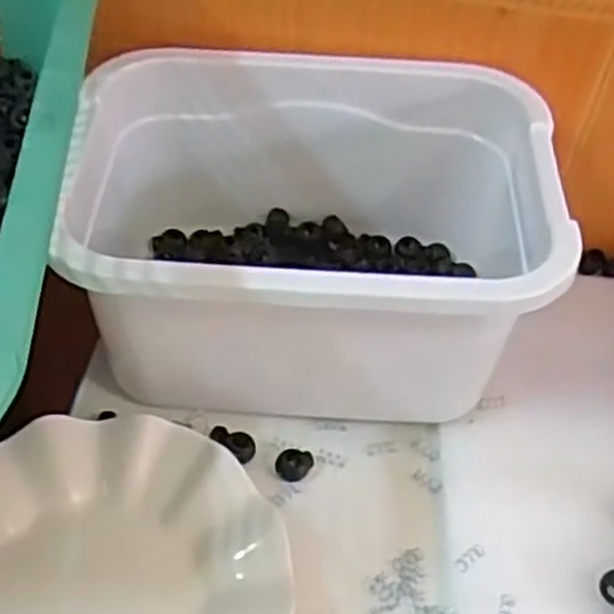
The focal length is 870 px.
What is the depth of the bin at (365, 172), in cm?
48.3
